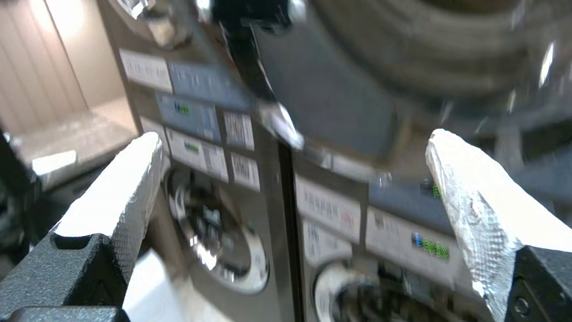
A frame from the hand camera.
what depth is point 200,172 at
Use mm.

1128

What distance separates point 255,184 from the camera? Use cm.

98.6

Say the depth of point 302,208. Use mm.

888

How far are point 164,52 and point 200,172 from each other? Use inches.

15.6

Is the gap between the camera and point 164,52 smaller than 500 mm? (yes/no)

no

